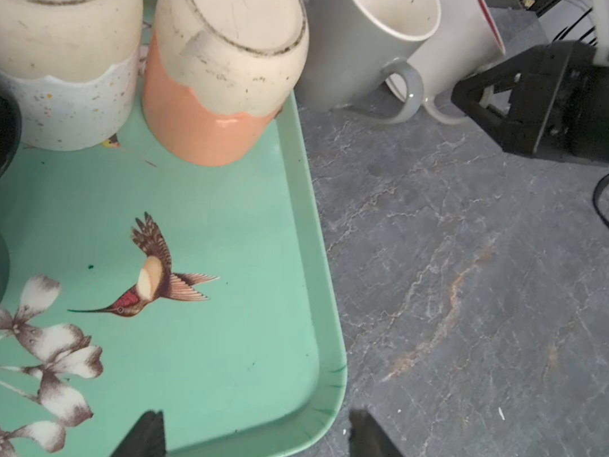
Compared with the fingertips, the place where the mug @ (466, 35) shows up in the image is higher.
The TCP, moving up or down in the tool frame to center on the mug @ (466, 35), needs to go 66mm up.
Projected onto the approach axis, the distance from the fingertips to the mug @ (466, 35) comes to 271mm.
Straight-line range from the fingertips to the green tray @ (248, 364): 145mm.
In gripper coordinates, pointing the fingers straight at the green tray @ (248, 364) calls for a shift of 6mm to the left and 98mm down.
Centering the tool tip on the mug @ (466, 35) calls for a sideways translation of 169mm to the right.
